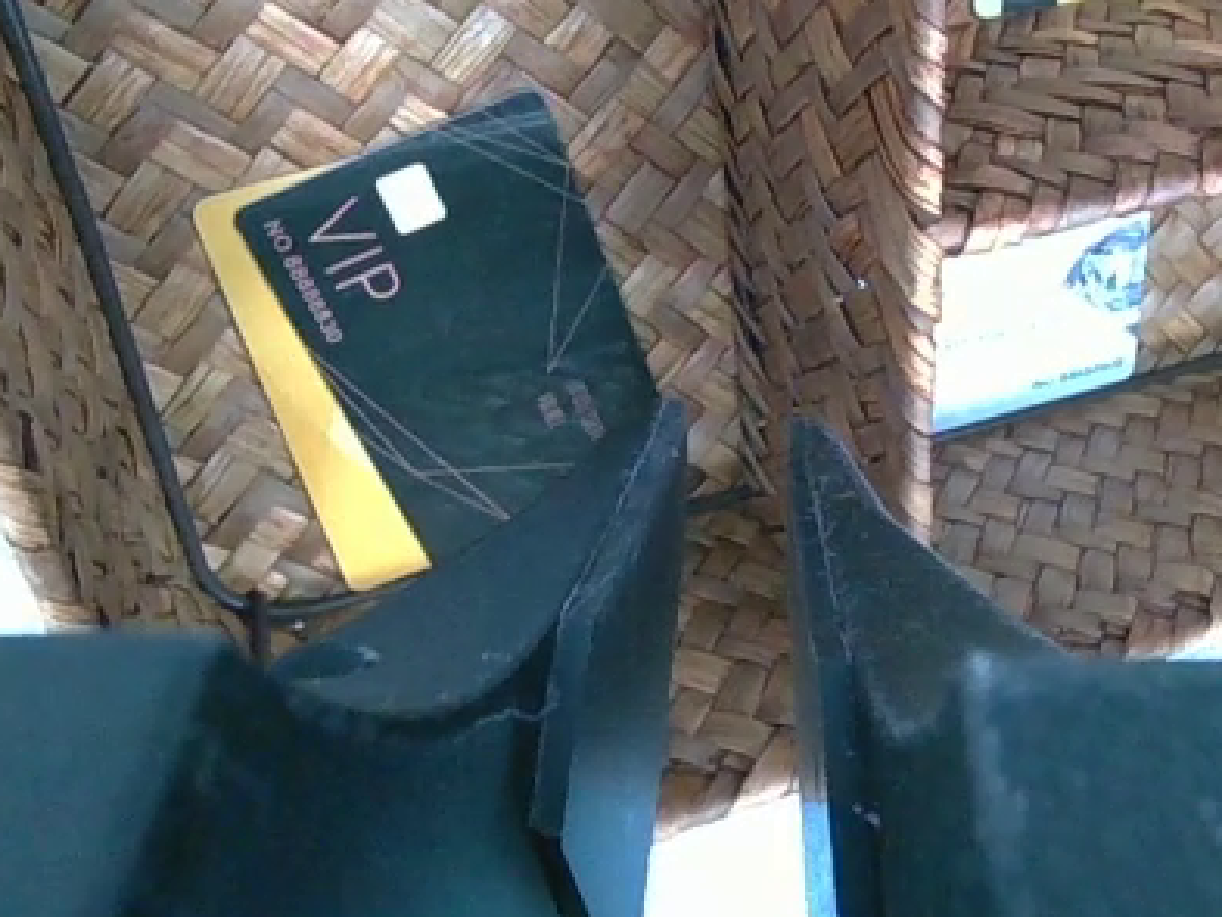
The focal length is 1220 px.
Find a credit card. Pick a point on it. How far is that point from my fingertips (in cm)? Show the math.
Where the fingertips would meet: pixel (723, 449), depth ≈ 14.9 cm
Credit card: pixel (439, 278), depth ≈ 21.8 cm
Ahead = object depth - fingertip depth = 21.8 - 14.9 = 6.9 cm
Right of the fingertips ≈ -5.4 cm
Down from the fingertips ≈ -2.2 cm
Total distance = √(ahead² + right² + down²) = √(6.9² + (-5.4)² + (-2.2)²) = 9.0 cm
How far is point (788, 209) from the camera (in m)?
0.195
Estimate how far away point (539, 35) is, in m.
0.205
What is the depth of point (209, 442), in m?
0.215
